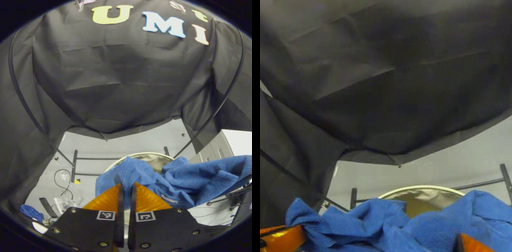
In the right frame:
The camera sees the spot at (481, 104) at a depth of 1069 millimeters.
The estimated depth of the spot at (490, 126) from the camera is 1150 millimeters.
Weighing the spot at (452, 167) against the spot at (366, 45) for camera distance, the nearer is the spot at (366, 45).
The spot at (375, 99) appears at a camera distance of 1047 millimeters.
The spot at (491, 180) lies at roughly 916 millimeters from the camera.
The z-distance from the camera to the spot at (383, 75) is 959 millimeters.
